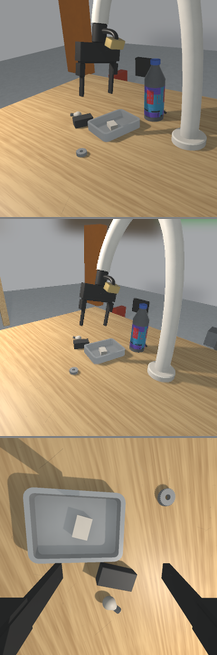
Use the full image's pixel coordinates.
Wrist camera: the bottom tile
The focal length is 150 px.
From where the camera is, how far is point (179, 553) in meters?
0.286

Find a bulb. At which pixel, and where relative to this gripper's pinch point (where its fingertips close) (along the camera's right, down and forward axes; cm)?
(111, 604), offset (0.1, 7.6, 11.0)

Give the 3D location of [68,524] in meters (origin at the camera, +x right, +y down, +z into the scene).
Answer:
(-0.063, -0.034, 0.236)

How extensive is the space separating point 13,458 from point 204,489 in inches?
12.14

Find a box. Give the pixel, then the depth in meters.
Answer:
(116, 576), 0.243 meters

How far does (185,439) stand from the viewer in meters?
0.241

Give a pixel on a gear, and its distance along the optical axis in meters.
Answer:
(169,497), 0.250 meters

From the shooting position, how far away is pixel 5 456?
0.205 meters

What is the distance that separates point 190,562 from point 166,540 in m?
0.074

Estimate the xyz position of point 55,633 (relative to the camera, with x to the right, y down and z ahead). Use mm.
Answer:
(-96, 158, 277)

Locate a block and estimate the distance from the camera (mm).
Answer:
[81, 527], 225 mm

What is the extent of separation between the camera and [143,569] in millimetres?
280

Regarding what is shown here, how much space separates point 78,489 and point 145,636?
0.317 metres

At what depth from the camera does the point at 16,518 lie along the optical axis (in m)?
0.224

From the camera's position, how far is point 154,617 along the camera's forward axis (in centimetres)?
30.9

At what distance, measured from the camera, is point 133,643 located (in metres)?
0.314

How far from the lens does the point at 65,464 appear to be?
22.0 cm

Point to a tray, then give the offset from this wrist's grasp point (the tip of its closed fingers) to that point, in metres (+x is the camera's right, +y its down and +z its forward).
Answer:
[59, 522], offset (-0.078, -0.061, 0.085)

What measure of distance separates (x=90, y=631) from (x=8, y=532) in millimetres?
225
